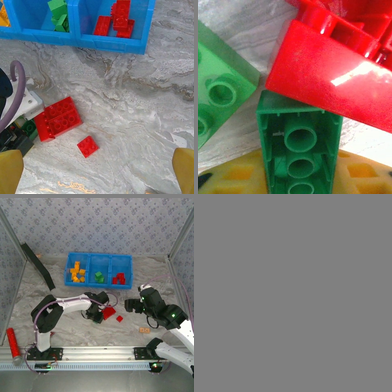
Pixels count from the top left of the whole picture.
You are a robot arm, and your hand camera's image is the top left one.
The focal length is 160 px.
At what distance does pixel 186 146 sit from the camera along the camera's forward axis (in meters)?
0.298

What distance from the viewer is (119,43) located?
0.328m

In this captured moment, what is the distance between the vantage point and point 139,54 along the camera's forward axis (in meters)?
0.373

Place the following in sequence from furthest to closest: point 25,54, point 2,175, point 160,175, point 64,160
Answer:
point 25,54
point 64,160
point 160,175
point 2,175

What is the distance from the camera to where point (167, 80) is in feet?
1.125

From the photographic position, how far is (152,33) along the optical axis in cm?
38.4

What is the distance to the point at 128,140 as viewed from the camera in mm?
318

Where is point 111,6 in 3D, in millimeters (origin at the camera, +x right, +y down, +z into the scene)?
(36, -222, 385)

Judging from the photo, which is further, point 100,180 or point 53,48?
point 53,48

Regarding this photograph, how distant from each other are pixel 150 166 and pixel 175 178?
0.048 meters

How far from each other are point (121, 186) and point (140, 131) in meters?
0.110

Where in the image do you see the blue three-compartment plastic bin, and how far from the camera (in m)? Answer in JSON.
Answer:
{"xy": [110, 43], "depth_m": 0.336}

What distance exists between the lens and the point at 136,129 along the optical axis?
322 mm

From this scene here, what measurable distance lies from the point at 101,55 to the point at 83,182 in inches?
11.25

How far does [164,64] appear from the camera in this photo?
0.355 metres

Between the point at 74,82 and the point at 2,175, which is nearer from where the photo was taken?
the point at 2,175

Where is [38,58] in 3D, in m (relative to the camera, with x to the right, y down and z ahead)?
(-0.156, -0.102, 0.416)

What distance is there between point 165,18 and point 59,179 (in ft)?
1.460
